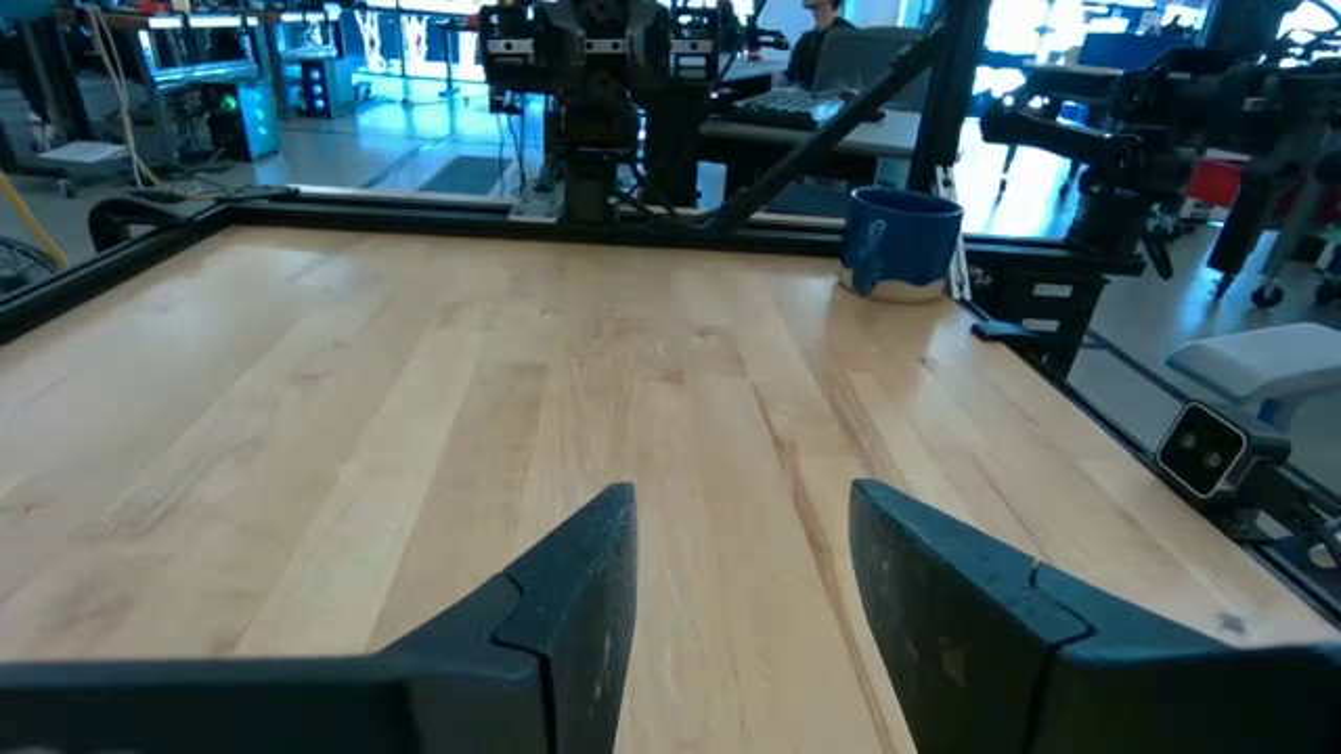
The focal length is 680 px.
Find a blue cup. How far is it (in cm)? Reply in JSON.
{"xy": [902, 233], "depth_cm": 59.8}
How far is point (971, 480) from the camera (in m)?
0.38
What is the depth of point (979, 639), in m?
0.07
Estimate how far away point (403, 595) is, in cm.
27.3
